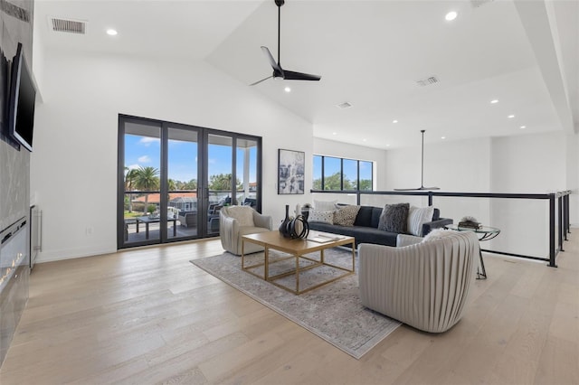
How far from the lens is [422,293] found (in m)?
2.03

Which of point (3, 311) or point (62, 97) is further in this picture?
point (62, 97)

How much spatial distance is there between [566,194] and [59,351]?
8.76 metres

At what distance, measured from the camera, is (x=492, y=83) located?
16.2ft

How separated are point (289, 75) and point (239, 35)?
1.66 m

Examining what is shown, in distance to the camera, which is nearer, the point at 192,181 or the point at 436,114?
the point at 192,181

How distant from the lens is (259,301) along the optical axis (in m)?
2.64

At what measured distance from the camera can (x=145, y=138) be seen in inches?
197

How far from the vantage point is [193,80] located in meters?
5.40

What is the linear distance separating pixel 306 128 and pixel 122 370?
6.71 meters

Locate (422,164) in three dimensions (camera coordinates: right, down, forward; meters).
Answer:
(5.24, -1.12, 10.54)

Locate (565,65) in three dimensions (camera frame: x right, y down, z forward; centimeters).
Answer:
(428, -197, 415)

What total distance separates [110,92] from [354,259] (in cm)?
472

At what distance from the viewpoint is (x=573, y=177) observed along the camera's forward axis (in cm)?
772

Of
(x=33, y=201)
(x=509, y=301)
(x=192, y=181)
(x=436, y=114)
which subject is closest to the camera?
(x=509, y=301)

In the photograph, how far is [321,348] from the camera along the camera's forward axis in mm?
1879

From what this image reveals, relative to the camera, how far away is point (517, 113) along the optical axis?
21.2ft

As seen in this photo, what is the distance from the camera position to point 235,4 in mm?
3645

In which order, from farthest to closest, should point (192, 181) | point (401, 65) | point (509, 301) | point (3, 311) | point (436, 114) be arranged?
point (436, 114) > point (192, 181) > point (401, 65) > point (509, 301) > point (3, 311)

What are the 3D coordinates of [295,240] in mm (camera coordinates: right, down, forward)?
(73, 602, 3336)

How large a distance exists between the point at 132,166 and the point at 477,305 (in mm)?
5372

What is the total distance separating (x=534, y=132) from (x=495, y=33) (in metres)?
6.72

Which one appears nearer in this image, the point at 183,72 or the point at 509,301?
the point at 509,301
